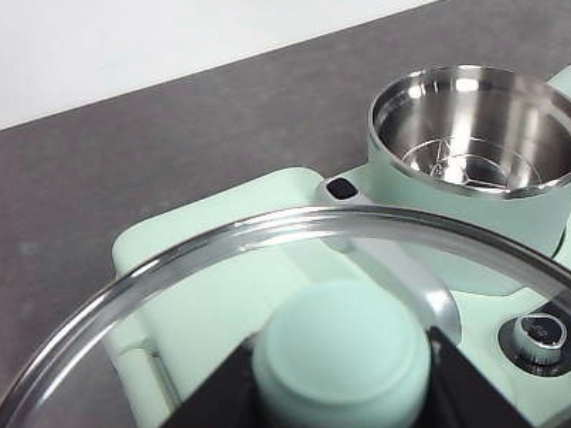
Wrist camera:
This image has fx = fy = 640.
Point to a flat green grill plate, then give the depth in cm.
(233, 311), 28 cm
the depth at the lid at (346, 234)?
Around 20 cm
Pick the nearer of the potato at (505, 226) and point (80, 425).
Not visible
